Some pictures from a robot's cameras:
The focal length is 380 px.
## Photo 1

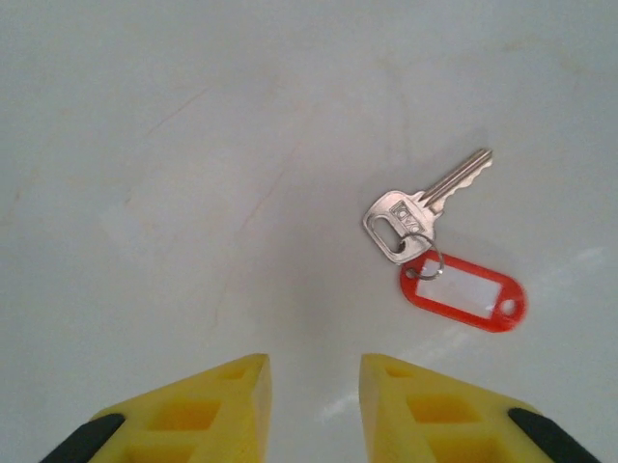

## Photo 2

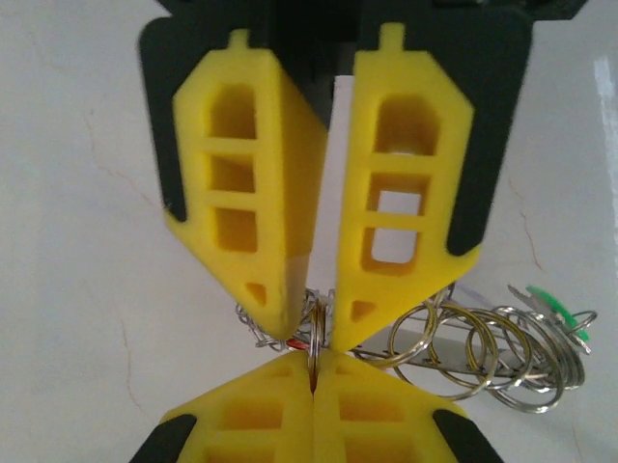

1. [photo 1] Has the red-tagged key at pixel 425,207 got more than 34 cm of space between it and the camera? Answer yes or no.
No.
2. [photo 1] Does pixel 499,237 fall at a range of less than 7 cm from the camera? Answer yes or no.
No.
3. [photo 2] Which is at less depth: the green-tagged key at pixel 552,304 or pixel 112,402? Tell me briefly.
It looks like the green-tagged key at pixel 552,304 is nearer.
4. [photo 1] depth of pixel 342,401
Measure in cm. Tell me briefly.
That's 14.7 cm.
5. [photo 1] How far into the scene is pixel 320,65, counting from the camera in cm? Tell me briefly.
Roughly 13.6 cm from the viewpoint.
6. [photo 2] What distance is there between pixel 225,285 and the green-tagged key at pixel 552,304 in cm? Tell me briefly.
Straight line: 23.0 cm.
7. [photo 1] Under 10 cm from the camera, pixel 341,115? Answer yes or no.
No.
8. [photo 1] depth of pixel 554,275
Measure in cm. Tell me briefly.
The depth is 14.0 cm.
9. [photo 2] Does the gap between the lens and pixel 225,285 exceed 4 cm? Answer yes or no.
Yes.
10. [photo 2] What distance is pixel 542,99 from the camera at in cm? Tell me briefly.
That's 25.2 cm.
